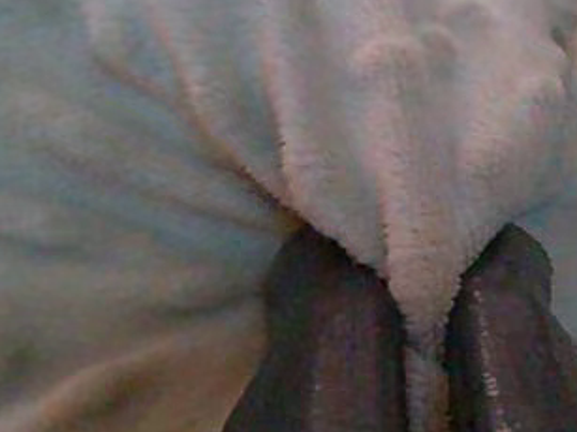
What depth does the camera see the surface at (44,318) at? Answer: 96 mm.
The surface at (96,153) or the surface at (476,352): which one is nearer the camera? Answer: The surface at (476,352).
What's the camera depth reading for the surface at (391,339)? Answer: 70 mm.
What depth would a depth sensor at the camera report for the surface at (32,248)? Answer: 97 mm.
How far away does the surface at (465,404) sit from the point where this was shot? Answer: 65 mm.
